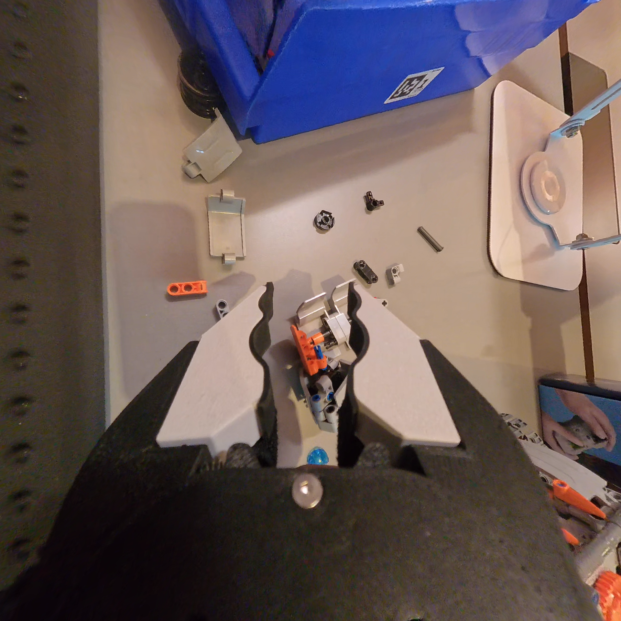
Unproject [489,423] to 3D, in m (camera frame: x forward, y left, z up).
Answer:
(0.066, -0.045, -0.029)

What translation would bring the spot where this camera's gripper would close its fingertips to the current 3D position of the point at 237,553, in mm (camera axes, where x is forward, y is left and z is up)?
(-111, 12, -54)

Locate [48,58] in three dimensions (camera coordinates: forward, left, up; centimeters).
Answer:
(13.7, 13.8, 13.3)

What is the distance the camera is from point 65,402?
134mm

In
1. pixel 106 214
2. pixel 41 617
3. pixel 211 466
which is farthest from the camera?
pixel 106 214

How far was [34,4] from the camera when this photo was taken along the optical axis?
136 millimetres

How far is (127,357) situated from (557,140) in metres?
0.506

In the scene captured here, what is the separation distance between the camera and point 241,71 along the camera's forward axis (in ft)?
0.463

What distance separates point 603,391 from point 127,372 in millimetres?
400

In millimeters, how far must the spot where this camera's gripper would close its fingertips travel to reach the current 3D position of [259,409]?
94

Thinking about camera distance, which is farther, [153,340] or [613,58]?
[613,58]

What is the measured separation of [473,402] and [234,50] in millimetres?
198

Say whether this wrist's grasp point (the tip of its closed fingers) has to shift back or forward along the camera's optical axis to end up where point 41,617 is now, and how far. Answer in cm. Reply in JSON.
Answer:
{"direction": "back", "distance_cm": 11.4}

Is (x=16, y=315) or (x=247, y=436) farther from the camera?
(x=16, y=315)

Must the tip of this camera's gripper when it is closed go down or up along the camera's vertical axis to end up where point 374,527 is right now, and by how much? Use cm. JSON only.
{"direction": "down", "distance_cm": 5.2}

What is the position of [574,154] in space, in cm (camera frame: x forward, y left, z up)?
(33.7, -34.1, 20.2)

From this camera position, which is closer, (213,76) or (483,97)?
(213,76)

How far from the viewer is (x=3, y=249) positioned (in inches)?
4.98

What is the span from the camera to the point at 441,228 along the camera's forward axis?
0.844ft

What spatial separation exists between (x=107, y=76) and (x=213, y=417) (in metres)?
0.223

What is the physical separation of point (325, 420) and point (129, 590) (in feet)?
0.428

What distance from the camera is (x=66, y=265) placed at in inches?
5.39

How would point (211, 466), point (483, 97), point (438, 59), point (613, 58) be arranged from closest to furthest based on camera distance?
point (211, 466)
point (438, 59)
point (483, 97)
point (613, 58)

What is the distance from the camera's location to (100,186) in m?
0.159

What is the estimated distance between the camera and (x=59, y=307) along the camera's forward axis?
13.5cm

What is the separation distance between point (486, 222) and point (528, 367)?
17.0 cm

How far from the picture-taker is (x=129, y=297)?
0.532ft
